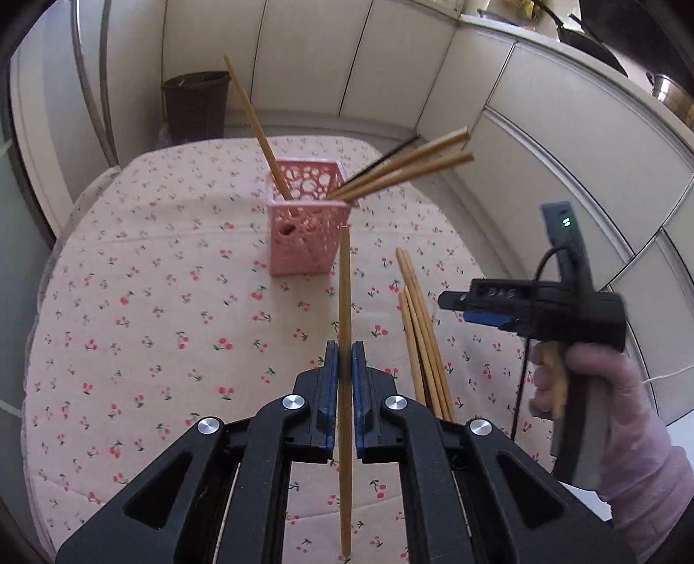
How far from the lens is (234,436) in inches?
2.49

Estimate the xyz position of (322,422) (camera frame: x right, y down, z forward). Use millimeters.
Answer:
(-7, 39, 68)

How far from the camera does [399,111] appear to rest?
1.108m

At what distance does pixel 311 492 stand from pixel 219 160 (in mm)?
458

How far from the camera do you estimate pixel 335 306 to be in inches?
10.99

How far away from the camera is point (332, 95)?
38.83 inches

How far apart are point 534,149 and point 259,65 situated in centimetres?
104.2

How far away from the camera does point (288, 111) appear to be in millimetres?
1007

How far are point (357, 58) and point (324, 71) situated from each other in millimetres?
154

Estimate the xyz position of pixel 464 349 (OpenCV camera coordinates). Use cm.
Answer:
(13.4, 7.7, 28.3)

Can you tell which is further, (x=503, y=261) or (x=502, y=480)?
(x=503, y=261)

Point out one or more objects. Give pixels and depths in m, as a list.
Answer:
- pink basket (308, 225): 0.232 m
- table (140, 331): 0.204 m

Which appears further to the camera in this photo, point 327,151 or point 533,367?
point 327,151

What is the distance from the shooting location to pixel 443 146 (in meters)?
0.161

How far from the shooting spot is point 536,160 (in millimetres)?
616

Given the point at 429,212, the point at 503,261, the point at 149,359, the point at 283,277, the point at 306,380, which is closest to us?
the point at 306,380

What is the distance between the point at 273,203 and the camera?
20.2cm

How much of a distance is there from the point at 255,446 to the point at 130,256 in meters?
0.312
